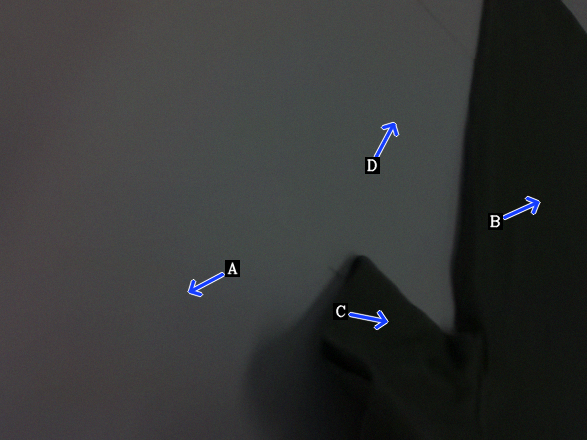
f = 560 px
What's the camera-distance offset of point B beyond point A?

193 mm

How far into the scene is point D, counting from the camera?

335 mm

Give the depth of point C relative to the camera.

287 mm

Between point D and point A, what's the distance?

172 mm

